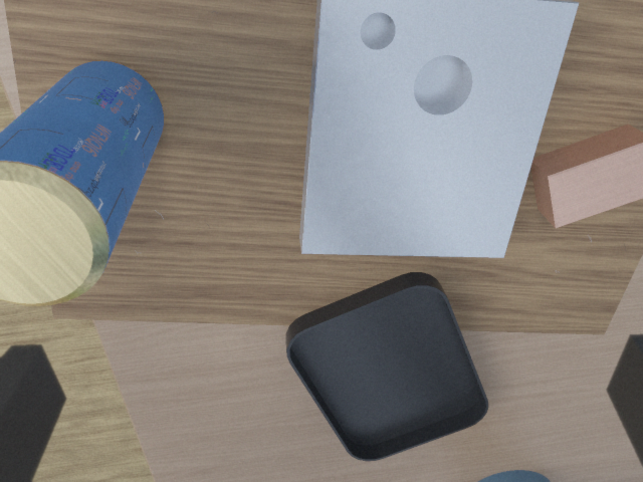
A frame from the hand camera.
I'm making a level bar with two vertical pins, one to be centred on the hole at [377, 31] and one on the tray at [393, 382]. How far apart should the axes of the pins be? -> 23 cm
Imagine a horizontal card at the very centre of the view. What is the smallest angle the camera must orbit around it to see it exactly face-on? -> 31 deg
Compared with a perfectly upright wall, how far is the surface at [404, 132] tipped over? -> 90 deg
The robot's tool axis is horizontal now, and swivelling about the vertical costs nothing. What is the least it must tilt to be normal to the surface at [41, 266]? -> 90 deg
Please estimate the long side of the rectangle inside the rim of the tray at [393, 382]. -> 14 cm
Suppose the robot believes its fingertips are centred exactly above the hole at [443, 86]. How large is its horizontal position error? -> 8 cm
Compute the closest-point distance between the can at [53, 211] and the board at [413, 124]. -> 8 cm
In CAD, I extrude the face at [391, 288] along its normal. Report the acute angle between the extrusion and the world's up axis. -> 89 deg
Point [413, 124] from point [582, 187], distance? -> 10 cm
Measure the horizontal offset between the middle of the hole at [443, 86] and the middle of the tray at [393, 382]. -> 21 cm
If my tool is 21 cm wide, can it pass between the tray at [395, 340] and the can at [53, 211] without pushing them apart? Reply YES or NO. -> NO
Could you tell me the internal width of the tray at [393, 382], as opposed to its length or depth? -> 11 cm
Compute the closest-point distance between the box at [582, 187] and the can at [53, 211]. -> 21 cm
